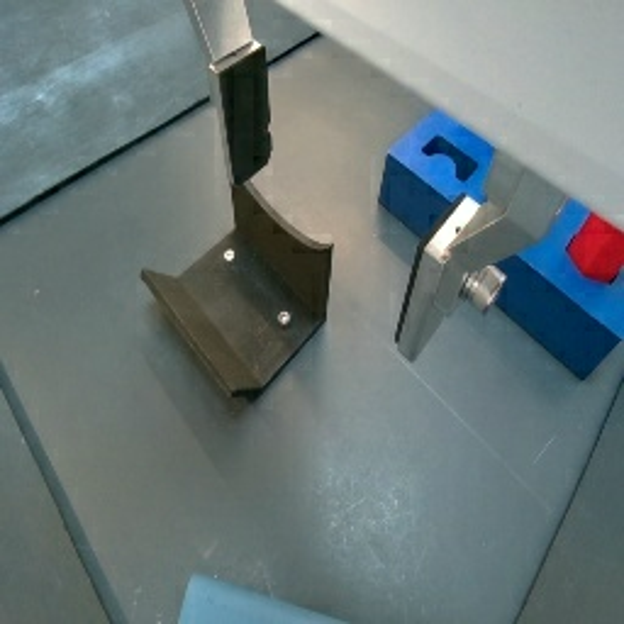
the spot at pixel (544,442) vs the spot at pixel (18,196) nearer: spot at pixel (544,442)
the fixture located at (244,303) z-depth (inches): 13.4
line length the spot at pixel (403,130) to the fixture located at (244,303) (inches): 10.9
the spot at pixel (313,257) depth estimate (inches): 11.8
